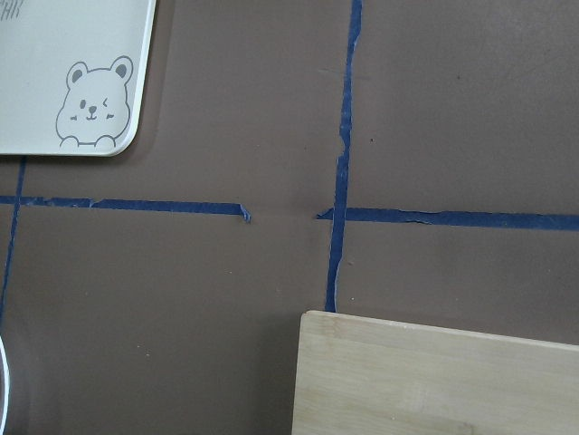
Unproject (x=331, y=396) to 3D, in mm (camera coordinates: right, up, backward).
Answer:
(29, -126, -293)

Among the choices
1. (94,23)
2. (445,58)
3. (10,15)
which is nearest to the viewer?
(445,58)

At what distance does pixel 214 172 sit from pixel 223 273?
9.1cm

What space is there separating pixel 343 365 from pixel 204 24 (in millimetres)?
334

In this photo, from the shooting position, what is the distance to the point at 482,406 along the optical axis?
0.843ft

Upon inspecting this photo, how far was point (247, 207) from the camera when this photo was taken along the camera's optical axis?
36.0 centimetres

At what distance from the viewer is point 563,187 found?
0.266m

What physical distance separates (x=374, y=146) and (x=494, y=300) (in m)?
0.136

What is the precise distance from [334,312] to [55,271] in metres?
0.316

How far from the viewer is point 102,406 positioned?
1.310 feet

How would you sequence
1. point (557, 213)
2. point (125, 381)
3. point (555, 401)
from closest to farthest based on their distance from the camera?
1. point (555, 401)
2. point (557, 213)
3. point (125, 381)

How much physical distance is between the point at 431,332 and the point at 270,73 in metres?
0.247

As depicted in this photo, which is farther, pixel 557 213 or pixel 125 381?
pixel 125 381

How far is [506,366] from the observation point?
0.255 m

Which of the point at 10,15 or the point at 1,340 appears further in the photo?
the point at 10,15

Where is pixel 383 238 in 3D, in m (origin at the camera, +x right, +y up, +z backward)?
(0.068, -0.017, -0.309)

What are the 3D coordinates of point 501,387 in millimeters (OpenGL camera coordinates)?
(129, -104, -254)

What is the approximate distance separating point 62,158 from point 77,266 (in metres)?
0.126

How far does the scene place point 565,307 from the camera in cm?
25.7

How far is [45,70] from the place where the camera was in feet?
1.635

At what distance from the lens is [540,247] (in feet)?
0.875

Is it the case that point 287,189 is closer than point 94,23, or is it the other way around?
point 287,189

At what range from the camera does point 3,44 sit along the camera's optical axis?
54.5 cm
